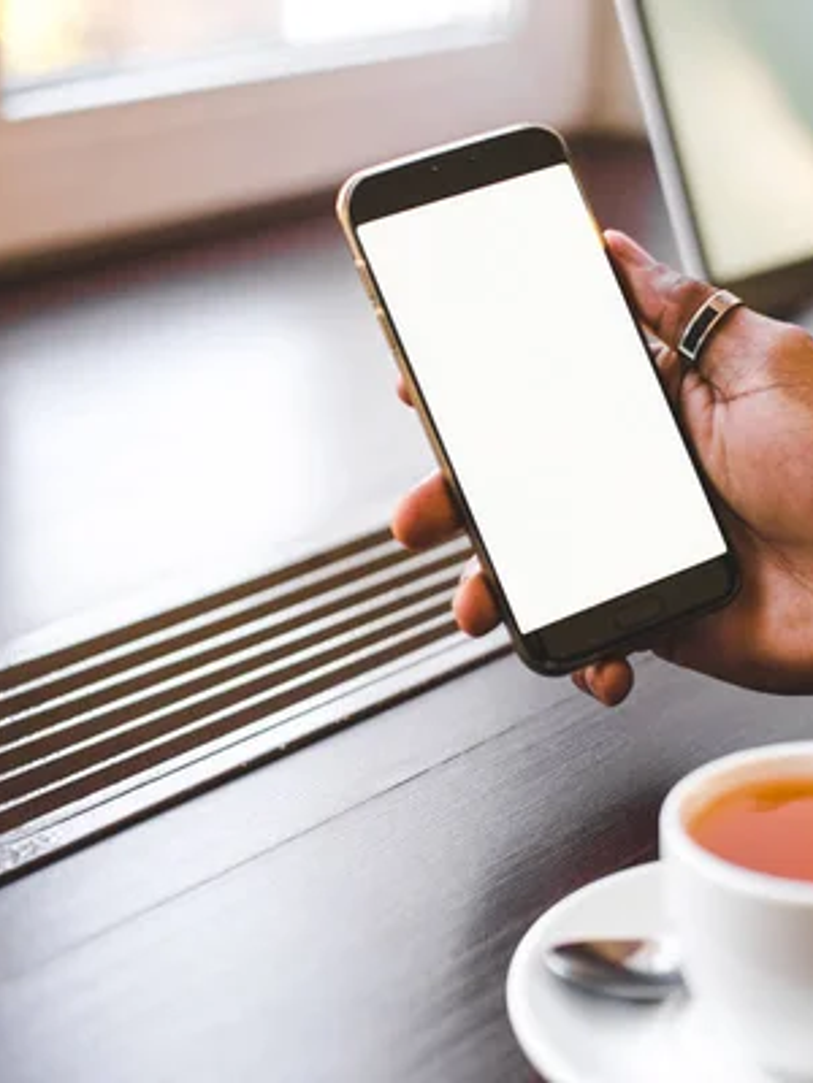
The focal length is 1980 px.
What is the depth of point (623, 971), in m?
0.610
